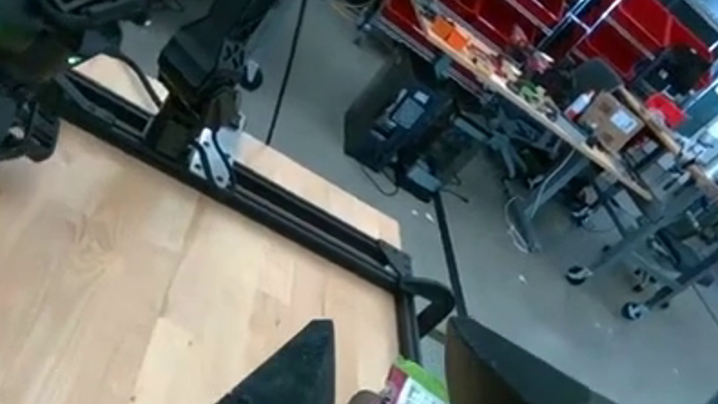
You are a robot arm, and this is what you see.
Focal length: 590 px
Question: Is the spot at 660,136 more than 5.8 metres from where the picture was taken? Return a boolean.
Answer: False

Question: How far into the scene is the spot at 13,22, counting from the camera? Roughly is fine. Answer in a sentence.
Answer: The spot at 13,22 sits about 0.4 metres away.

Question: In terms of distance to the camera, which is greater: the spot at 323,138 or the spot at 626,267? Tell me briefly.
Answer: Probably the spot at 626,267.

